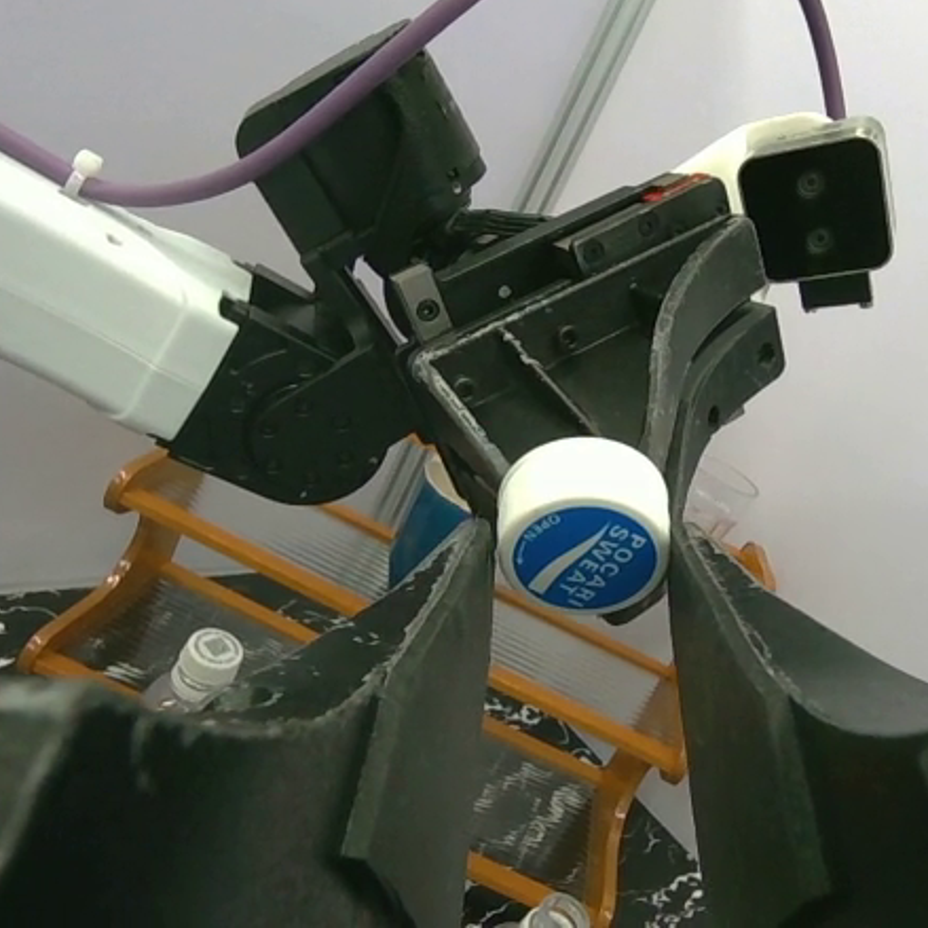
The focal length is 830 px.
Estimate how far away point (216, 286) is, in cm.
26.9
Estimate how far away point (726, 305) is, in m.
0.222
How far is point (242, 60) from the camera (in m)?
0.656
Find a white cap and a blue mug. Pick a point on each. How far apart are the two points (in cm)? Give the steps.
White cap: at (584, 514), depth: about 13.2 cm
Blue mug: at (438, 510), depth: about 62.5 cm
Difference in the image plane: about 12.0 cm
Depth difference = 62.5 - 13.2 = 49.3 cm
Straight-line distance = sqrt(difference in the image plane^2 + depth difference^2) = sqrt(12.0^2 + 49.3^2) = 50.7 cm
